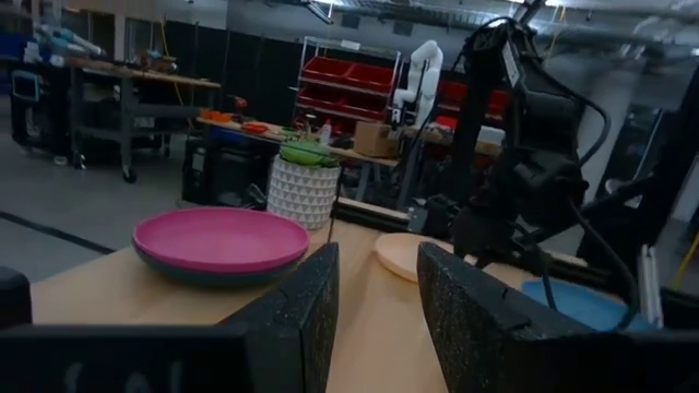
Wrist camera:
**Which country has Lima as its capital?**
Lima is the capital of Peru.

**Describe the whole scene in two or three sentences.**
Dark gripper fingers reach over a light wooden tabletop that holds a pink plate stacked on a darker one, a white patterned container with something green on top, and a pale disc. A black robot arm with hanging cables stands on the right, near a blue plate. Behind the table are workbenches, a white robot arm and a rack of red bins in a dim industrial room.

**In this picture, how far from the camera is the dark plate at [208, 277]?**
0.36 m

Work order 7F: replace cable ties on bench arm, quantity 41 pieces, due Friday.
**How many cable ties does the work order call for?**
41 pieces

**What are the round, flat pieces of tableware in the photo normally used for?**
Serving or holding food

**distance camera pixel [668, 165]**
0.62 m

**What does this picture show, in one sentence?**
It shows a gripper's view across a wooden table with colourful plates and a robot arm, in a workshop-like room.

